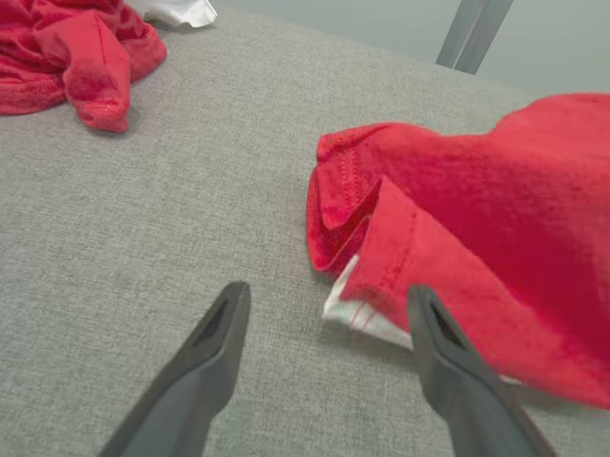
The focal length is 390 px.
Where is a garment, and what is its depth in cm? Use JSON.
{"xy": [606, 228], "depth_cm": 14.6}
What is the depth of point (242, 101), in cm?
25.6
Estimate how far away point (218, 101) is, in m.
0.252
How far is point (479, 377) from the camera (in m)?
0.076
